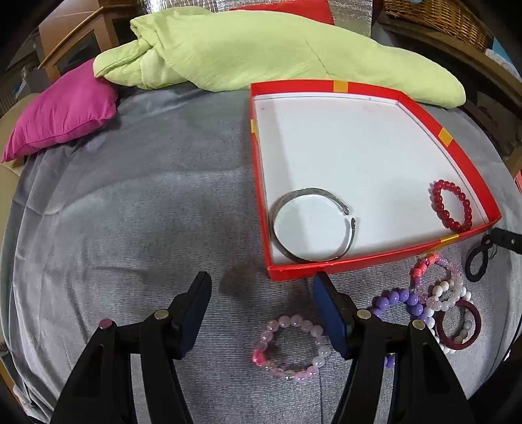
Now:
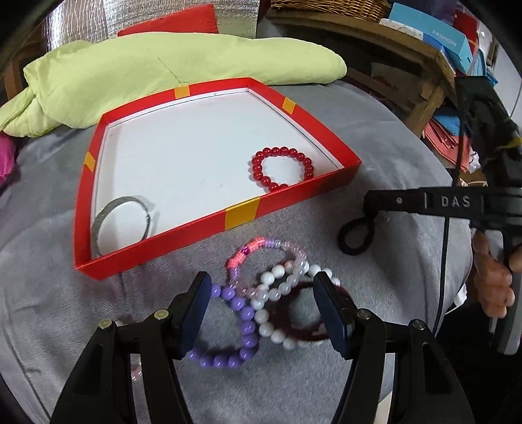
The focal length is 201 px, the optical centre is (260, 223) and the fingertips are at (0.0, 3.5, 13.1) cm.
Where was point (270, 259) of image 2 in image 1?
[438, 275]
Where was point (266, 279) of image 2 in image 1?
[438, 292]
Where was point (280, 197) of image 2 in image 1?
[464, 236]
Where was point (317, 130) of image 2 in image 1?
[470, 174]
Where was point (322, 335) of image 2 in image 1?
[457, 343]
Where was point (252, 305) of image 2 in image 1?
[427, 312]
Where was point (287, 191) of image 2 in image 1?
[469, 233]
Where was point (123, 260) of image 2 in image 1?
[339, 267]
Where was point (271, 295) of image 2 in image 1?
[444, 306]
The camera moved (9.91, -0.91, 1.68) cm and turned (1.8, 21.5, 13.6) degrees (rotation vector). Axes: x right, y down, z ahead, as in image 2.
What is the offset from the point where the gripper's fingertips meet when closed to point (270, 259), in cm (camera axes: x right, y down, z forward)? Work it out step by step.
In image 1: (438, 275)
Lens distortion: too large to triangulate
Depth by eye: about 14.7 cm
Right of the camera = (x - centre x) * depth / focal length = (270 - 260) * 14.7 / 201 = 0.7 cm
Down from the camera = (y - centre y) * depth / focal length = (259 - 223) * 14.7 / 201 = 2.6 cm
Offset = (right, down, depth) - fingertips = (0.7, 2.6, 14.7) - (0.0, 3.5, 13.1) = (0.7, -0.9, 1.6) cm
Between the fingers? no
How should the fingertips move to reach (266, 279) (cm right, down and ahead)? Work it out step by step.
In image 1: (438, 292)
Lens distortion: too large to triangulate
Depth by eye: about 13.2 cm
Right of the camera = (x - centre x) * depth / focal length = (266 - 260) * 13.2 / 201 = 0.4 cm
Down from the camera = (y - centre y) * depth / focal length = (279 - 223) * 13.2 / 201 = 3.7 cm
Offset = (right, down, depth) - fingertips = (0.4, 3.7, 13.2) - (0.0, 3.5, 13.1) = (0.4, 0.2, 0.1) cm
Between the fingers? yes
